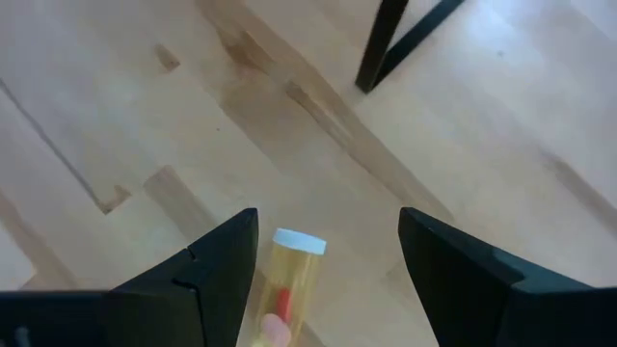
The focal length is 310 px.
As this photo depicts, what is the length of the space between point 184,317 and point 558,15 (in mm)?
264

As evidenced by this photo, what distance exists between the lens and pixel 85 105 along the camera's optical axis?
18.2cm

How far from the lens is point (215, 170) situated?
17.6 centimetres

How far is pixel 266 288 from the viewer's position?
0.16m

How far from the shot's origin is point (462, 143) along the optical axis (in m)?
0.18

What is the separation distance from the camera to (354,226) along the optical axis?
0.561ft

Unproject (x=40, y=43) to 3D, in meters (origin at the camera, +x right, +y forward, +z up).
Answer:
(-0.164, 0.190, 0.078)

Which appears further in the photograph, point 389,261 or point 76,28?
point 76,28

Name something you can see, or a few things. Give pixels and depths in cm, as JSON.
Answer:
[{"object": "yellow white-capped bottle", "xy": [293, 270], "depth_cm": 16.6}]

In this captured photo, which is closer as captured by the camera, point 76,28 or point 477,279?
point 477,279

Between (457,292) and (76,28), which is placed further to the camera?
(76,28)

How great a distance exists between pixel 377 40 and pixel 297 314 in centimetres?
15.6

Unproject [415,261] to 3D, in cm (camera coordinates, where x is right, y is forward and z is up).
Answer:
(3.3, 9.4, -2.8)

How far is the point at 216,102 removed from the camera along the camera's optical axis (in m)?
0.18

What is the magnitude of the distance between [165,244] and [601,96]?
0.27 m

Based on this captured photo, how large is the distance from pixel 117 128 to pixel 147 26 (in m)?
0.07

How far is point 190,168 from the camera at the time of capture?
17.6cm

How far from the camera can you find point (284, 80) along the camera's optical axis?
0.614 ft
